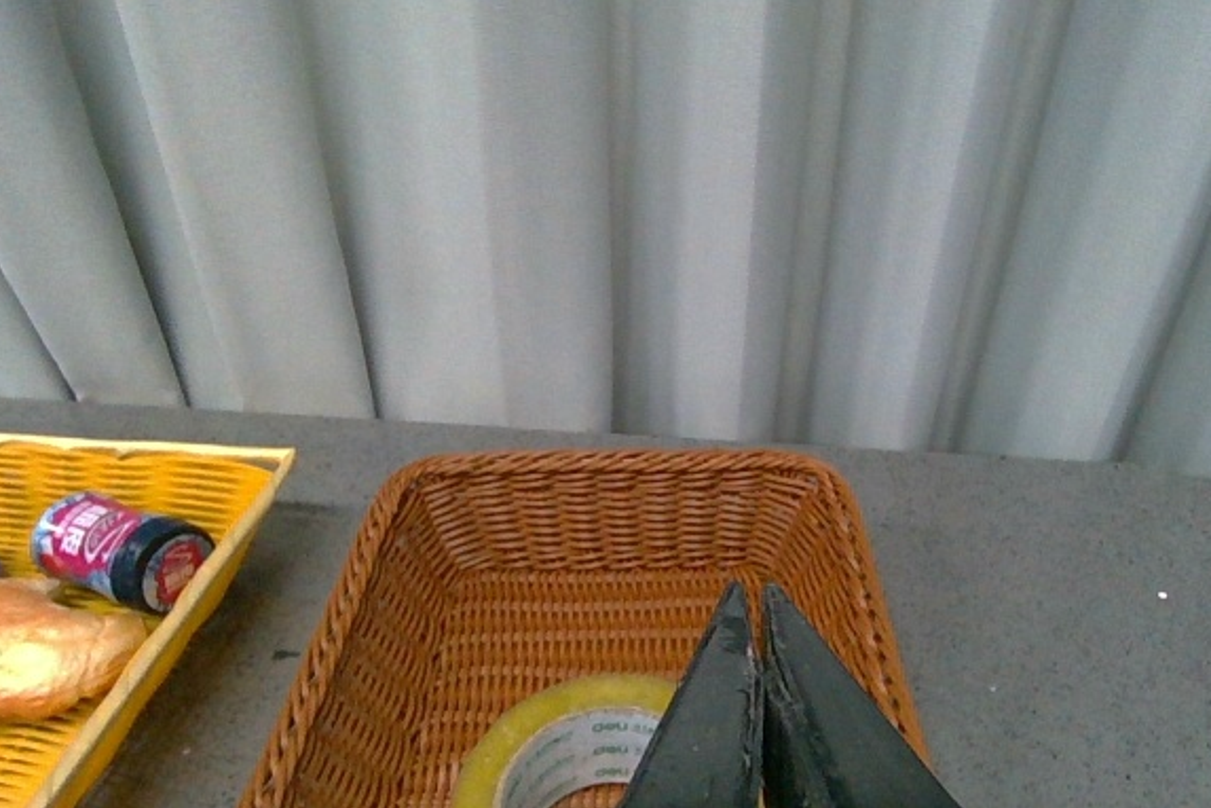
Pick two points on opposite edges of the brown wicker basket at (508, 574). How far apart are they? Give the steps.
Real span: about 26.7 cm
Edge pixels: (271, 738), (868, 543)
Span in the image = sqrt((868 - 271)^2 + (738 - 543)^2) = 628 px
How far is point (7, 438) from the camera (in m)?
0.478
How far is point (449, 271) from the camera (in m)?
0.545
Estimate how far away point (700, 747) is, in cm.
7.2
